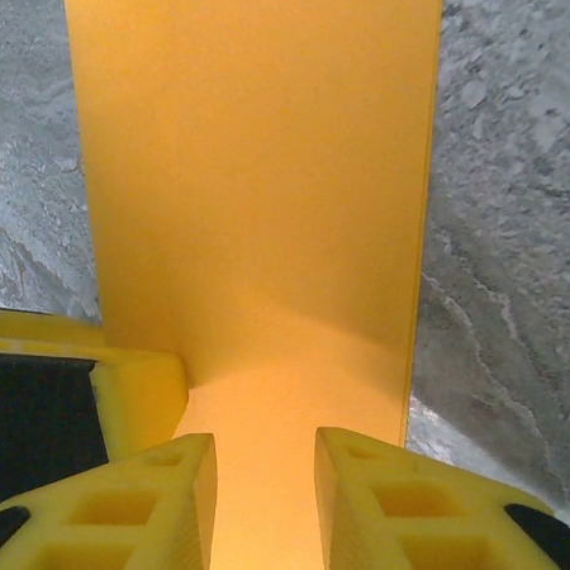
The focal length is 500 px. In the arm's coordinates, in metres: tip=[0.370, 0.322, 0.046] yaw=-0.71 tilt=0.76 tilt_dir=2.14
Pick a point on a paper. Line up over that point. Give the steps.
Paper: pixel (253, 176)
Spot straight below the gripper: (343, 400)
Gap right in the picture ≈ -0.021 m
Gap up in the picture ≈ 0.049 m
Picture right, in the arm's axes = (cos(yaw), sin(yaw)) = (cos(-0.71), sin(-0.71)) = (0.758, -0.652)
Picture up, in the arm's axes = (-sin(yaw), cos(yaw)) = (0.652, 0.758)
Move = gap right × picture right + gap up × picture up = -0.021 × (0.758, -0.652) + 0.049 × (0.652, 0.758) = (0.016, 0.051) m
Target = tip + move = (0.370, 0.322) + (0.016, 0.051) = (0.386, 0.373) m
Distance to move = √(0.016² + 0.051²) = 0.053 m
Lined up to begin with (within 0.02 m)? 0.053 ≥ 0.02, so no
